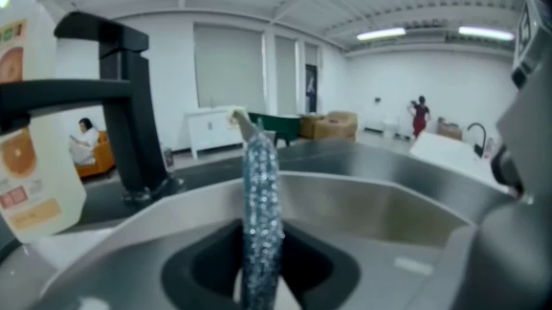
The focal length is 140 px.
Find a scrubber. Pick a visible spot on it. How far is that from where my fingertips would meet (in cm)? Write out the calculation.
Where the fingertips would meet: pixel (266, 214), depth ≈ 11.0 cm
Scrubber: pixel (260, 218), depth ≈ 7.6 cm
Forward = object depth − fingertip depth = 7.6 − 11.0 = -3.4 cm
Right of the fingertips ≈ -0.6 cm
Down from the fingertips ≈ -1.4 cm
Distance = √(forward² + right² + down²) = √((-3.4)² + (-0.6)² + (-1.4)²) = 3.7 cm
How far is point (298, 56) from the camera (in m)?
3.25
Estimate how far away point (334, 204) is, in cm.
12.8
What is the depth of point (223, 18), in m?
2.28
